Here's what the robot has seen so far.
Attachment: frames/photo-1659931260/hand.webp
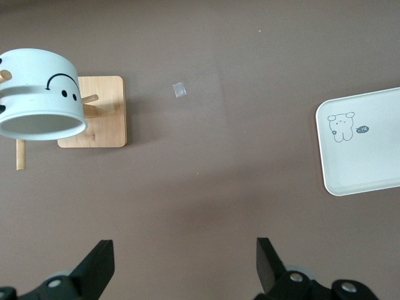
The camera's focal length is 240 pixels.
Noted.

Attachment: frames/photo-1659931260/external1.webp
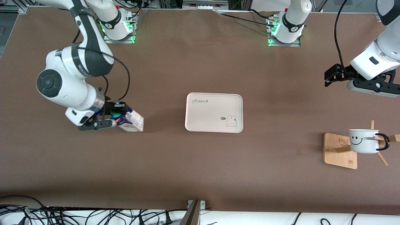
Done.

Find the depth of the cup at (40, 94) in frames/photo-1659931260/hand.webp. 26.8 centimetres
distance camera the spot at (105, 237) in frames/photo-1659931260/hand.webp 58.6 centimetres
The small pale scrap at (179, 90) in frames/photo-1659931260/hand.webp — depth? 54.3 centimetres
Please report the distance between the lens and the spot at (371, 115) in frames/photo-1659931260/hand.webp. 53.3 centimetres
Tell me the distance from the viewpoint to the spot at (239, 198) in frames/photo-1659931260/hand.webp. 56.5 centimetres
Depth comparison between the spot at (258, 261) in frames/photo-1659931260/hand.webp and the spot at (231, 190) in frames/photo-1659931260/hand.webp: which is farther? the spot at (231, 190) in frames/photo-1659931260/hand.webp
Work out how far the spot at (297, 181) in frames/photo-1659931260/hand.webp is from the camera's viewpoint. 55.6 centimetres
